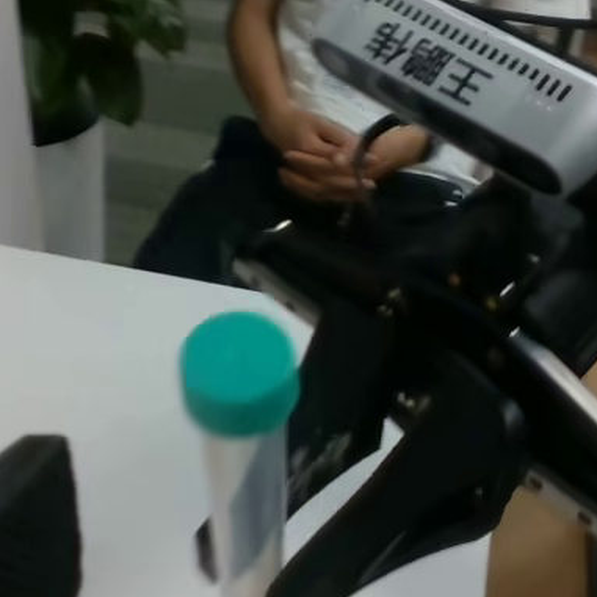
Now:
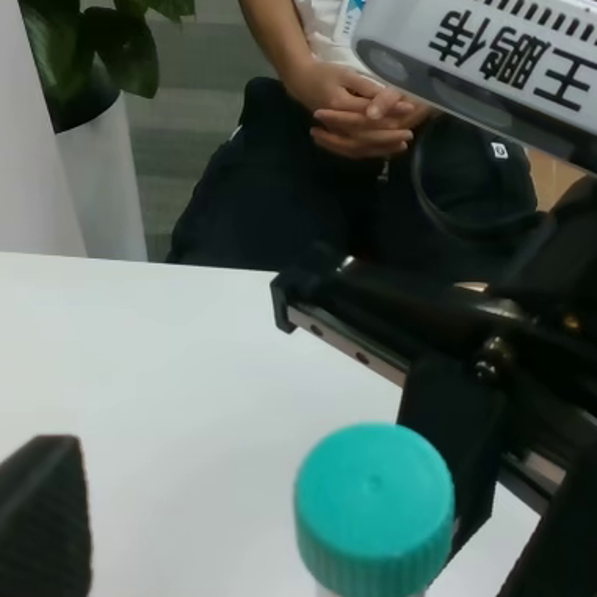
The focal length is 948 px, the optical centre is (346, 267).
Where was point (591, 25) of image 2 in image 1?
[487, 44]
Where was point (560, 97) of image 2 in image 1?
[457, 95]
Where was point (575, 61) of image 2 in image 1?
[471, 69]
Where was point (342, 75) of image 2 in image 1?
[315, 123]
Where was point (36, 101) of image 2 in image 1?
[20, 112]
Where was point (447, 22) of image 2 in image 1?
[381, 31]
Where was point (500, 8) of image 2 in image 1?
[422, 24]
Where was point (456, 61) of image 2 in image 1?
[384, 61]
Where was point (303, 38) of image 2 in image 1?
[283, 83]
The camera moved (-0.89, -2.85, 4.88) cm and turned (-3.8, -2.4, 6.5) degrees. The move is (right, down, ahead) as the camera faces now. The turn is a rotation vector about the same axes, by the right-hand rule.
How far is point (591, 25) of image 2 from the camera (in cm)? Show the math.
Same point in image 1: (487, 44)
Lens distortion: small
Without the rotation = (487, 44) rotated by (3.8, 2.4, -6.5) degrees = (500, -42)
Disparity in x = 500 - 591 = -91 px
Pixels from centre = 500 - 346 = 154 px
Depth = (focal length · move right - pixels from centre · move ahead) / disparity = (948 · (-0.89) - 154 · 4.88) / (-91) = (-843.72 - 751.52) / (-91) = -1595.24 / (-91) = 17.5 cm
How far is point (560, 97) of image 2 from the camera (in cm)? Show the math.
Same point in image 1: (457, 95)
Lens distortion: small
Without the rotation = (457, 95) rotated by (3.8, 2.4, -6.5) degrees = (475, 14)
Disparity in x = 475 - 560 = -85 px
Pixels from centre = 475 - 346 = 129 px
Depth = (focal length · move right - pixels from centre · move ahead) / disparity = (948 · (-0.89) - 129 · 4.88) / (-85) = (-843.72 - 629.52) / (-85) = -1473.24 / (-85) = 17.3 cm
